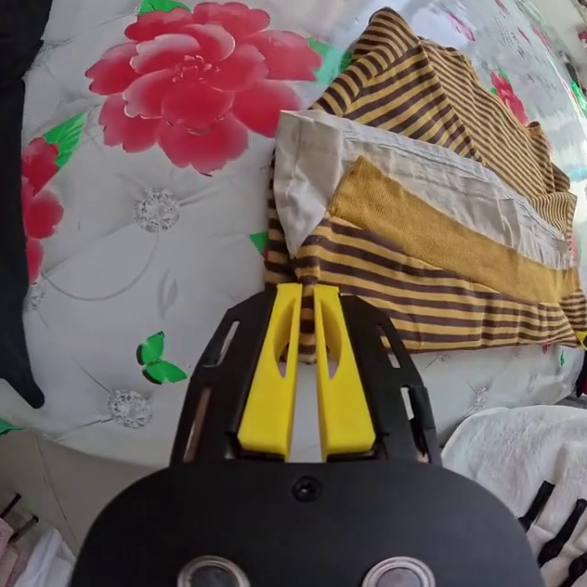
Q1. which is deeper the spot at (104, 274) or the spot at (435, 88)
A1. the spot at (435, 88)

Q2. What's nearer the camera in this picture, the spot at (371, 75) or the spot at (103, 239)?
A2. the spot at (103, 239)

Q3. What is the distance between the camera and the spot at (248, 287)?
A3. 17.7cm

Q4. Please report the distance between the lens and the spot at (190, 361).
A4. 16.7cm

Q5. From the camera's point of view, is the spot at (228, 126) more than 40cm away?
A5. no

